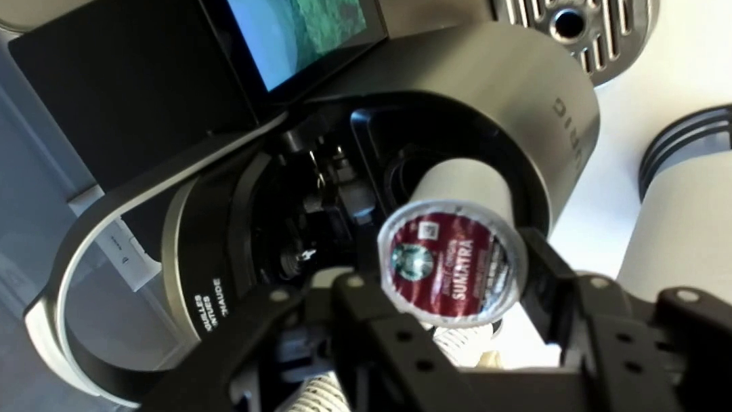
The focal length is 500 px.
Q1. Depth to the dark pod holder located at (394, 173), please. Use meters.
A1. It's 0.257 m away.

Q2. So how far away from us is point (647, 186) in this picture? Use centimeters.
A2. Estimated at 48.6 cm.

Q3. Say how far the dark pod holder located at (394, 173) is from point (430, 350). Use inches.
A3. I get 6.7 in.

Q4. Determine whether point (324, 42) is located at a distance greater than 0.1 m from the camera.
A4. Yes.

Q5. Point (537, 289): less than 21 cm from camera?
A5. Yes.

